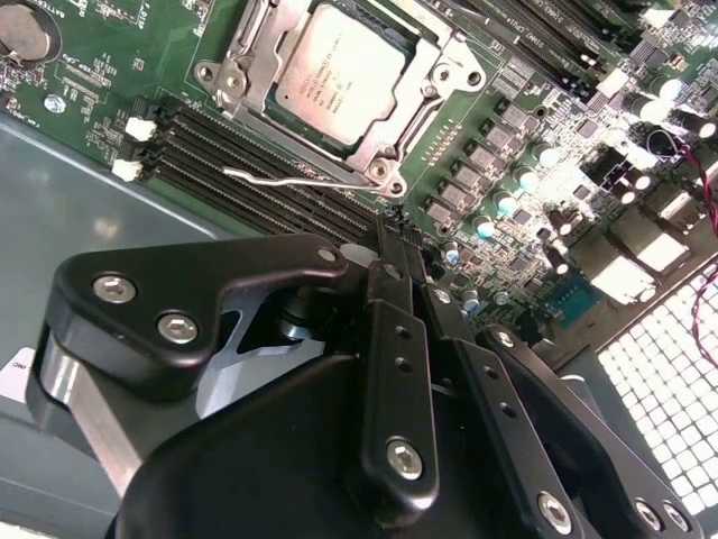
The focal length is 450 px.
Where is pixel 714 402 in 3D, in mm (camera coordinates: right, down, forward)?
(125, 47, 154)

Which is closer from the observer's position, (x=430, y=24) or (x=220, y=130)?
(x=430, y=24)

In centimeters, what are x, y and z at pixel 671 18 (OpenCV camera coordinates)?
(11.7, -9.3, 16.4)

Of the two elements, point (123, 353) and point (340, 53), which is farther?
point (340, 53)

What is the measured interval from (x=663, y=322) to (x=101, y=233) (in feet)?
0.770

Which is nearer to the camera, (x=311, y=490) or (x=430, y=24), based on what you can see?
(x=311, y=490)

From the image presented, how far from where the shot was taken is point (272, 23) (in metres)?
0.165

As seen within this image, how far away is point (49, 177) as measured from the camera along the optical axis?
0.604 feet

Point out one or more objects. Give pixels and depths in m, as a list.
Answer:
- closed cpu cover (248,62): 0.175 m

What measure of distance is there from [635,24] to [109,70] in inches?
8.10

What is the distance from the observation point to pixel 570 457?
0.094 metres

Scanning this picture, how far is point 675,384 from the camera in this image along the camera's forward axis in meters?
0.168

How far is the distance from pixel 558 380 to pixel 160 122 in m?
0.173

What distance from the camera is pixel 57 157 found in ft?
0.641

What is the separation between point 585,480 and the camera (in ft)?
0.293

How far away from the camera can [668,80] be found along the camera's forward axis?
169mm

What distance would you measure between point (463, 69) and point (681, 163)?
0.107 m

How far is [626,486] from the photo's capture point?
0.081 meters
